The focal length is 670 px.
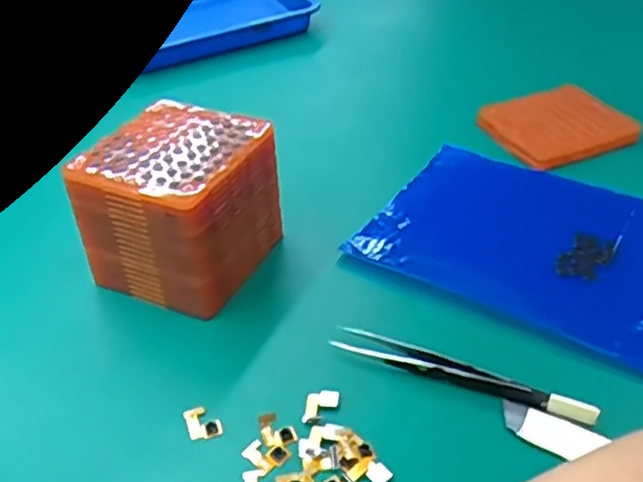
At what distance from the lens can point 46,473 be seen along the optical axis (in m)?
0.301

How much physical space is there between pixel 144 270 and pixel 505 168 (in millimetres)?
254

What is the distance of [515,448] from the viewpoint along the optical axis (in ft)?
0.980

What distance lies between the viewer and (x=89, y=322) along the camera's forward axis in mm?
372

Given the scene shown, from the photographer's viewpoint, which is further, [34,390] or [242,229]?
[242,229]

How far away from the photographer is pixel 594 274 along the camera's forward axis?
384 millimetres

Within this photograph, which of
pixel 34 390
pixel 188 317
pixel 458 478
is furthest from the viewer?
pixel 188 317

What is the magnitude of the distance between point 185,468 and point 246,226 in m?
0.138

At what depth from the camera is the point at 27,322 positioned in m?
0.384

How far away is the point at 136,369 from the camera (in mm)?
345

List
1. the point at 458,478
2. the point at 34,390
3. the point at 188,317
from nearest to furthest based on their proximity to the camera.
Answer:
the point at 458,478
the point at 34,390
the point at 188,317

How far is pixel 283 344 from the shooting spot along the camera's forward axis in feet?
1.172

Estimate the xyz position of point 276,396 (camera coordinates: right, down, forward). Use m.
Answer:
(-0.022, 0.076, 0.328)

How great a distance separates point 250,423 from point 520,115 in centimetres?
32.4

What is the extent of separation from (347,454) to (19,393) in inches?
6.66

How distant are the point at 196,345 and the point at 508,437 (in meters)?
0.164

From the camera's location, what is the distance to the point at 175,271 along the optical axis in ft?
1.176

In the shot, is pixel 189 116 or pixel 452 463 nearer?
pixel 452 463

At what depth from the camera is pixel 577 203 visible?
42.7cm

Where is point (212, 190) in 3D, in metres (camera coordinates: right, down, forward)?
(-0.056, -0.026, 0.344)

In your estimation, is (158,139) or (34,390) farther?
(158,139)

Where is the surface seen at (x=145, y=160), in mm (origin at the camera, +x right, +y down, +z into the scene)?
(-94, -43, 360)

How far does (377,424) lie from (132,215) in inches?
6.36
